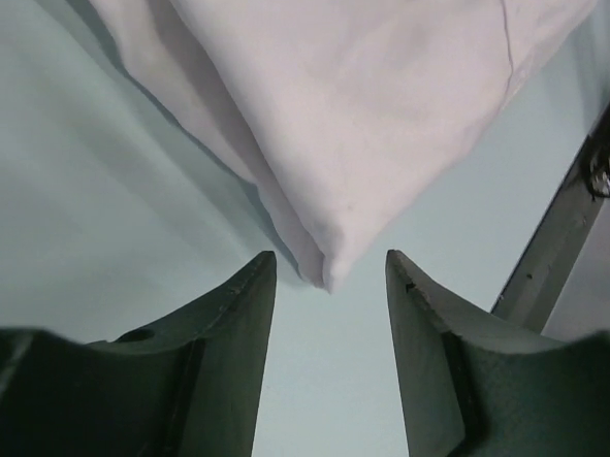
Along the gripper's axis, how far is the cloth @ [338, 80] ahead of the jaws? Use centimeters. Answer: Looks like 5.7 centimeters.
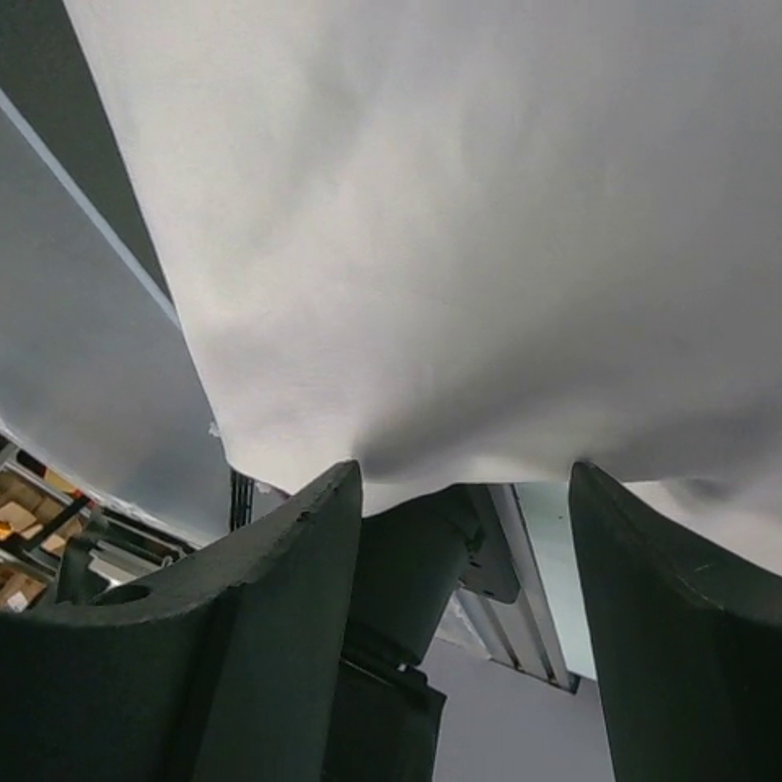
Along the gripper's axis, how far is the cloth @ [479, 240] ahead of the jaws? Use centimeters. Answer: Looks like 1.7 centimeters.
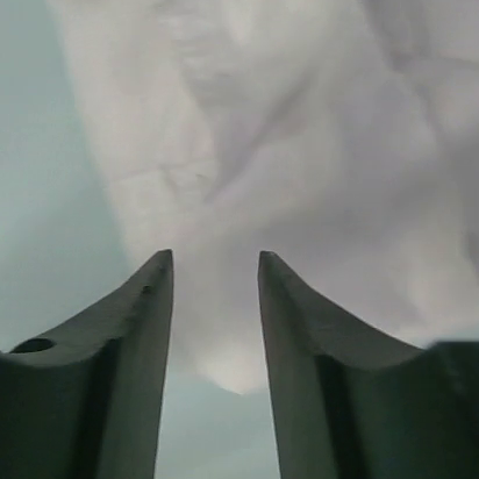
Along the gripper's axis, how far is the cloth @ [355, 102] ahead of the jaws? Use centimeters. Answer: Looks like 14.1 centimeters.
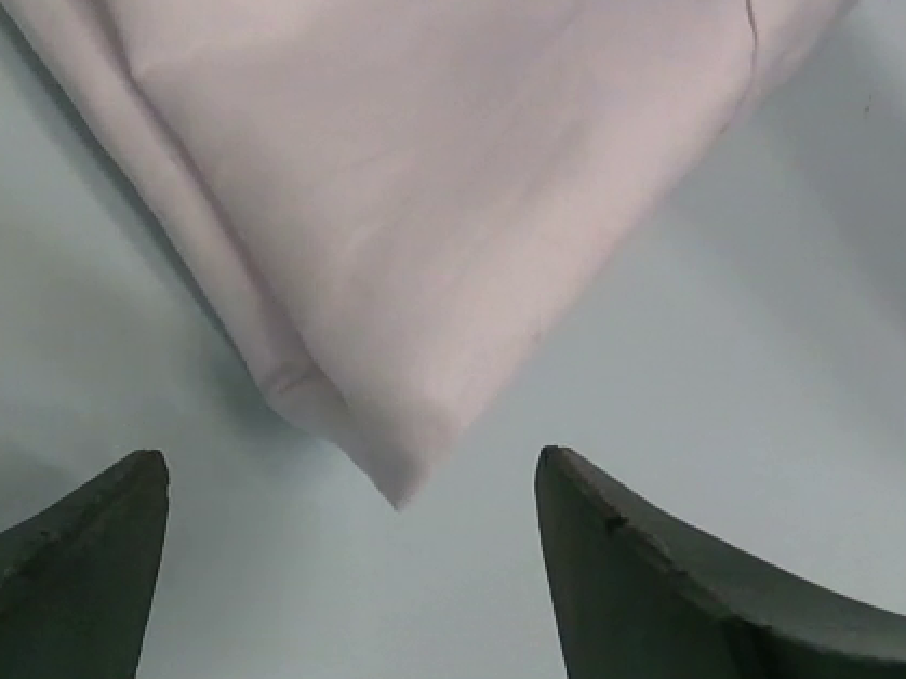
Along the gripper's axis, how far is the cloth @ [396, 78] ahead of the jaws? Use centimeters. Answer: Looks like 7.7 centimeters.
